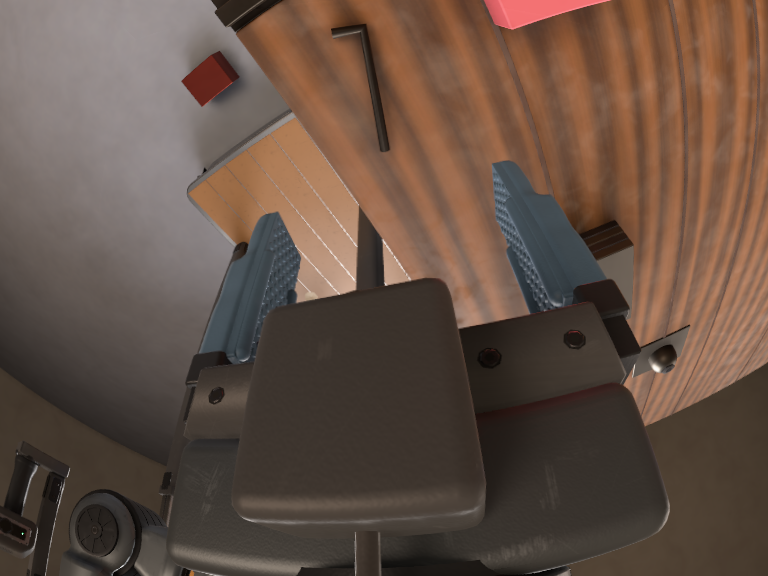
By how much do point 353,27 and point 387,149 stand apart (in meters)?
0.121

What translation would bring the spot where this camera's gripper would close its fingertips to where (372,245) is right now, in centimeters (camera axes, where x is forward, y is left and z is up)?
(64.1, 2.7, 6.0)

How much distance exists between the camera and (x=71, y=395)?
97.39 inches

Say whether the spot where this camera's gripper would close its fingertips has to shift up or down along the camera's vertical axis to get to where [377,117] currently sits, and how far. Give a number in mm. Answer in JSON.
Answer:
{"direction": "up", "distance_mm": 122}

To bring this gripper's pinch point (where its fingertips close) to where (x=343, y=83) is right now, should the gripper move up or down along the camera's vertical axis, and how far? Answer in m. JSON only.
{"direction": "up", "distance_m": 0.150}

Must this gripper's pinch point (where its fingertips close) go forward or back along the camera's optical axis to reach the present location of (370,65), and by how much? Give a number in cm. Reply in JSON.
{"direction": "forward", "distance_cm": 11.8}

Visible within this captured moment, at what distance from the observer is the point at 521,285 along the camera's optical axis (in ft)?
0.400

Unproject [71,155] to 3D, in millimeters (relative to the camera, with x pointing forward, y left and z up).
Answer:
(1009, 1225, 520)

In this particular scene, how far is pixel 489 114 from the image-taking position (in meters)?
0.315

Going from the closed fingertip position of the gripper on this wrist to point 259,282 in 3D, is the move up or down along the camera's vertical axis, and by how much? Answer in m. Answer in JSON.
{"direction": "down", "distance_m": 0.031}

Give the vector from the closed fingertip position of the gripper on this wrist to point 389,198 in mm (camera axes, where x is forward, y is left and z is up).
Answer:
(228, -4, 62)

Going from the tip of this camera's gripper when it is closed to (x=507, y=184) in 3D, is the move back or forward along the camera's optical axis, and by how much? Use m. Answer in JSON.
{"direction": "back", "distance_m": 0.030}

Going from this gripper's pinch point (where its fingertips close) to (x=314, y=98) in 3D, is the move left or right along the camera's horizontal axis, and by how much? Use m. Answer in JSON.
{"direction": "left", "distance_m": 0.065}

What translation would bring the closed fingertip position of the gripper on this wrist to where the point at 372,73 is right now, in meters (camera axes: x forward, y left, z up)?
(0.124, 0.012, 0.151)

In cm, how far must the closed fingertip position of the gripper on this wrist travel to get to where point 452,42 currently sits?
21.9

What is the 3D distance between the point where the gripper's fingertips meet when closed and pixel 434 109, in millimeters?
212

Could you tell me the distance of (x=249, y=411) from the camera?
0.153 feet

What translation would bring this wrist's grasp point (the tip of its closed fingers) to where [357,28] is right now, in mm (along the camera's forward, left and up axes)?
(94, 24, 180)
